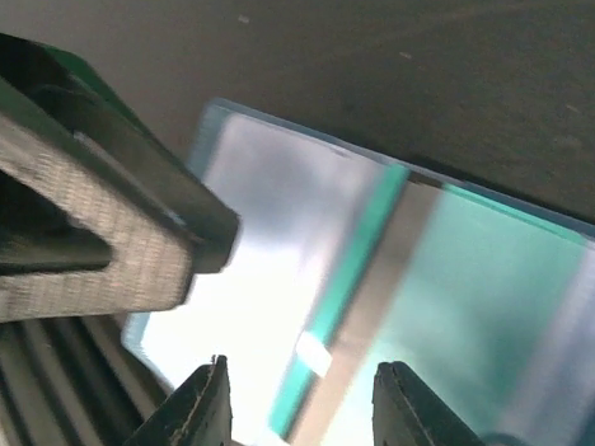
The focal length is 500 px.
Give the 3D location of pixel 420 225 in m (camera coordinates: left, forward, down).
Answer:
(-0.032, 0.132, 0.001)

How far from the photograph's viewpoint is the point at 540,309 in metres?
0.113

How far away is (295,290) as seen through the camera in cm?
15.2

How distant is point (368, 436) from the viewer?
0.131 meters

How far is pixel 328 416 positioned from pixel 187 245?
70mm

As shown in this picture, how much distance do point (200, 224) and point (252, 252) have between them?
0.119 feet

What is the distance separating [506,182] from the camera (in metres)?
0.131

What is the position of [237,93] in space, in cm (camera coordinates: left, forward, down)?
(2.4, 19.5, -5.1)

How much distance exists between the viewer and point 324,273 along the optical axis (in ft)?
0.480

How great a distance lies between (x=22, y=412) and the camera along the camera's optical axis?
0.806ft

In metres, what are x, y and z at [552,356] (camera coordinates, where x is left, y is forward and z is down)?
(-0.056, 0.110, 0.029)

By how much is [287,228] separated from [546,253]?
0.074 meters

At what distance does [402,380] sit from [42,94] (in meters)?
0.118

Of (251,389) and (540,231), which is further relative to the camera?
(251,389)

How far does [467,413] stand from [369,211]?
0.057 metres

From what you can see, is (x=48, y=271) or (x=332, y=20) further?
(x=332, y=20)

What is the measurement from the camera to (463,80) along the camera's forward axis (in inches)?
5.62

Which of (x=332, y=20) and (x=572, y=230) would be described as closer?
(x=572, y=230)

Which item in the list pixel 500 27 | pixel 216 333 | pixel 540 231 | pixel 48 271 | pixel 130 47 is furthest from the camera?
pixel 130 47

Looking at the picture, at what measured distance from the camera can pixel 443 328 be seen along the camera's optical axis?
0.124 meters

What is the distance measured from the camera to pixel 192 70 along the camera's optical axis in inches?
8.40

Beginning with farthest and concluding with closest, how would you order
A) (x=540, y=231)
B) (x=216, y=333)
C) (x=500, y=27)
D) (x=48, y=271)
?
(x=216, y=333) → (x=500, y=27) → (x=540, y=231) → (x=48, y=271)

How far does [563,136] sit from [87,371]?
0.212m
